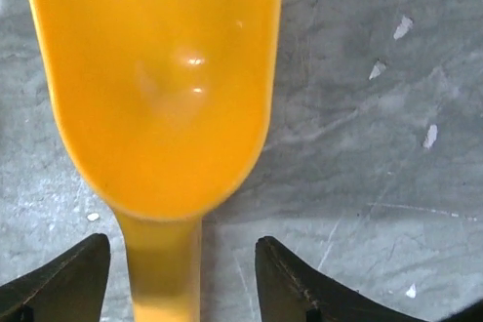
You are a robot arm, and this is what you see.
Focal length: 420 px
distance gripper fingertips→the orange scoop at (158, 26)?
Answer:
~72 mm
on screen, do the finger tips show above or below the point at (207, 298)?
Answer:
above
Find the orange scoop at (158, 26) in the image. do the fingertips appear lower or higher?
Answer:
lower
